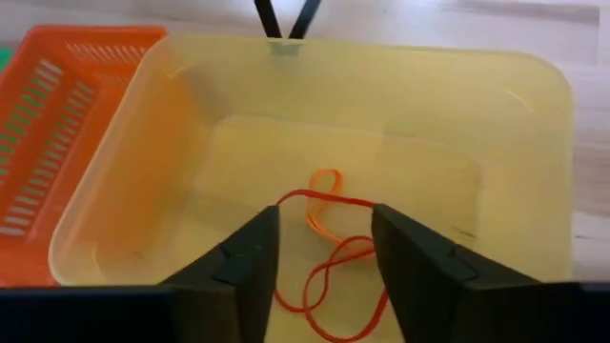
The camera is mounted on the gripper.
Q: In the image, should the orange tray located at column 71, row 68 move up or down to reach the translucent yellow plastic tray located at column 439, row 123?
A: down
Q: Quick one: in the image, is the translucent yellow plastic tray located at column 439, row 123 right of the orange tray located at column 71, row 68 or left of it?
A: right
